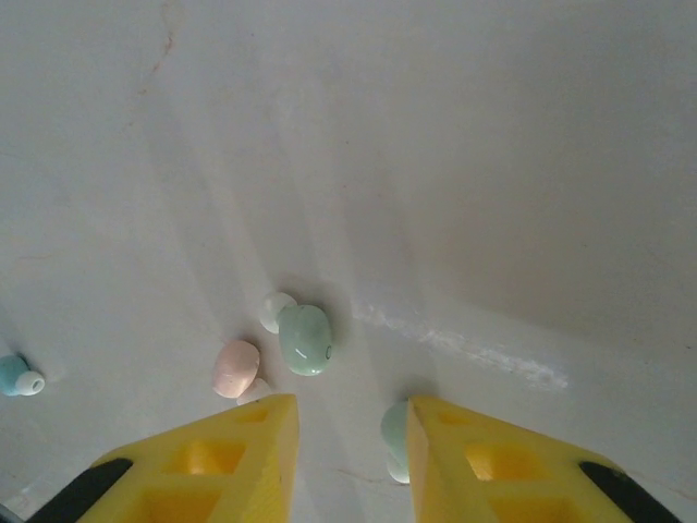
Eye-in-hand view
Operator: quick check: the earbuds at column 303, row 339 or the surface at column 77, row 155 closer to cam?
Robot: the earbuds at column 303, row 339
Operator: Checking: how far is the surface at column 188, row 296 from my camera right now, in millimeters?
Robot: ~154 mm
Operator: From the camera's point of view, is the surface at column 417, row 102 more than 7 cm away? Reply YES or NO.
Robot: YES
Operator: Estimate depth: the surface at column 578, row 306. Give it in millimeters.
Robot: ~99 mm
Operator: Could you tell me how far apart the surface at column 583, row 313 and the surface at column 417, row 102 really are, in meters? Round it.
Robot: ~0.06 m
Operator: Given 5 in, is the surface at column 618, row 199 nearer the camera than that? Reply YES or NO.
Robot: YES
